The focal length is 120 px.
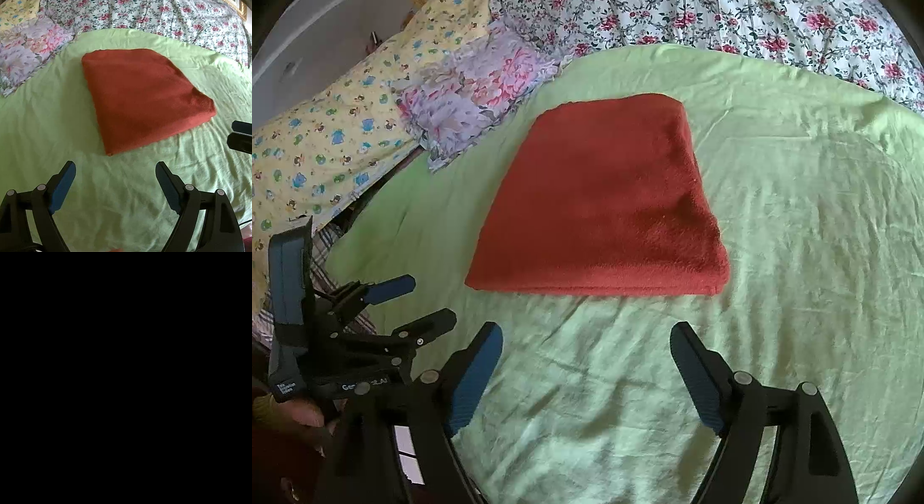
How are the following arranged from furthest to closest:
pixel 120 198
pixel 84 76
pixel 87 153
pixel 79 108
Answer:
pixel 84 76 > pixel 79 108 > pixel 87 153 > pixel 120 198

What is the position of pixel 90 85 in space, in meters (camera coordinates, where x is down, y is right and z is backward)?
(-0.096, -0.084, -0.269)

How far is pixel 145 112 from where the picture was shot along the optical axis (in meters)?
0.213

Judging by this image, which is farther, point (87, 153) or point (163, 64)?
point (163, 64)

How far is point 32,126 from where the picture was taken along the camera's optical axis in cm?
22.1

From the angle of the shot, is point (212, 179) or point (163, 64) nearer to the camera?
point (212, 179)

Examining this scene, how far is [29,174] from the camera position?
0.160 m

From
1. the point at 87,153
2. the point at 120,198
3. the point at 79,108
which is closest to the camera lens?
the point at 120,198

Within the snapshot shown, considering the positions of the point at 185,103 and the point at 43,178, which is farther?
the point at 185,103

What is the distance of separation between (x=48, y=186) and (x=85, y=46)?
0.528 m

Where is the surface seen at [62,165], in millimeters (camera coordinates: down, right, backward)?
(68, -108, -179)

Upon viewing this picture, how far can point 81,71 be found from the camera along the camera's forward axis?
326mm

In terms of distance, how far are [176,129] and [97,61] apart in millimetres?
274

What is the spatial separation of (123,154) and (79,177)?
3.30 inches

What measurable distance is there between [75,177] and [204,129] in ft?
0.925

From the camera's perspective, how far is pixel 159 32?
0.458 metres

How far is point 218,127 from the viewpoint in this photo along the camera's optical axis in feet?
0.797

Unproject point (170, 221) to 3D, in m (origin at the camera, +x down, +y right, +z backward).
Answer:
(0.147, 0.073, -0.135)

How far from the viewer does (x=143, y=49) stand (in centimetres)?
34.2

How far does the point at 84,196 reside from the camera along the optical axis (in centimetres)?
15.4

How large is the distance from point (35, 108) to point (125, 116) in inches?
9.42

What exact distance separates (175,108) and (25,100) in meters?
0.399

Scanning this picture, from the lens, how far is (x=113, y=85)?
24.3 centimetres
